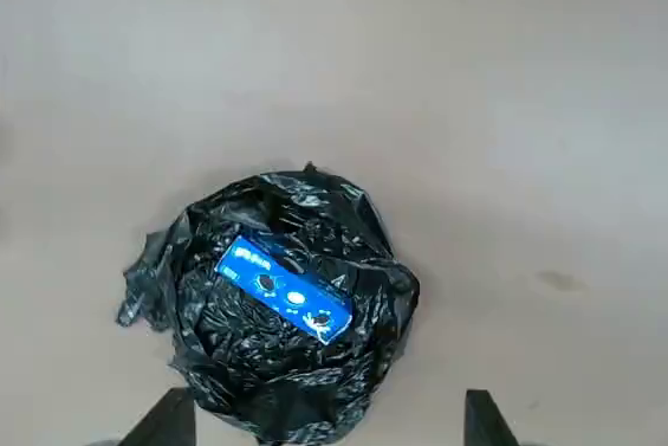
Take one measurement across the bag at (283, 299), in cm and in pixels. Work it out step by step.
Physical span ≈ 34.3 cm
Edges: (190, 205), (374, 391)
Span in pixels = sqrt((374 - 190)^2 + (391 - 205)^2) = 262 px
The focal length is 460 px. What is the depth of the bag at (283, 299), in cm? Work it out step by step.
Depth = focal length * physical span / span in pixels = 460 * 34.3 / 262 = 60.2 cm
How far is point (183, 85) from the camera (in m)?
0.562
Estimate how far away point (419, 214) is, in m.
0.625
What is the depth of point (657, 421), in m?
0.739
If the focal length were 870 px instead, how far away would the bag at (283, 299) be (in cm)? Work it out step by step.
Depth = focal length * physical span / span in pixels = 870 * 34.3 / 262 = 113.9 cm
